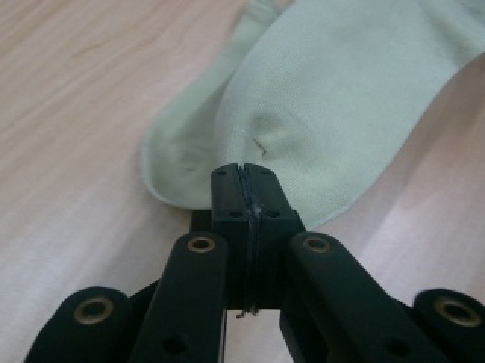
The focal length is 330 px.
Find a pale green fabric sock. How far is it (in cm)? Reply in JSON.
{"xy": [346, 68], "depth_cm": 13.7}
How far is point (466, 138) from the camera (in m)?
0.205
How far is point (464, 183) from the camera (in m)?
0.193
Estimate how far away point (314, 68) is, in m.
0.132
